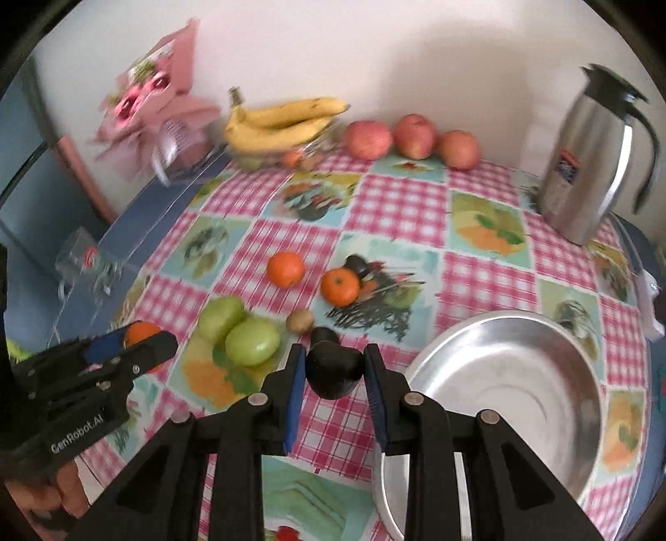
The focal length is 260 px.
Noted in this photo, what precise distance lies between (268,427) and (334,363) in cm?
4.7

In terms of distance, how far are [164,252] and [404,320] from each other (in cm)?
35.9

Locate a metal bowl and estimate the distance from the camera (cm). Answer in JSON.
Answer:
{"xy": [500, 375], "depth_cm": 18.8}

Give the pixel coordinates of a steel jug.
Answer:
[591,158]

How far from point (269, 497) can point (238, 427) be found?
16.8 centimetres

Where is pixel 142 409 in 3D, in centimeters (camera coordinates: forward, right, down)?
(20.7, -21.8, 14.2)

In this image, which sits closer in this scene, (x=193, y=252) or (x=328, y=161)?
(x=193, y=252)

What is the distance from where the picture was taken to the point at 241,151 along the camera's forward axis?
368 mm

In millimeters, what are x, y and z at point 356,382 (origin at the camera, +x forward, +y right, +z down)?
(115, 11, 46)

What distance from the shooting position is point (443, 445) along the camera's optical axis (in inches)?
2.16

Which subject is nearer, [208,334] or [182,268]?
[208,334]

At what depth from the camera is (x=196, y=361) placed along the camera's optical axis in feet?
0.776

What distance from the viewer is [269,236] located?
31.9 centimetres

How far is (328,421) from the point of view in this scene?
0.636ft

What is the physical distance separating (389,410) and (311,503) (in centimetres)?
16.3

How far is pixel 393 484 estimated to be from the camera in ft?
0.470

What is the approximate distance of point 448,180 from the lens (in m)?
0.335

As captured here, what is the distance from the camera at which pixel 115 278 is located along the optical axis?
0.322 metres

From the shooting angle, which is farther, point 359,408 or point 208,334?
point 208,334
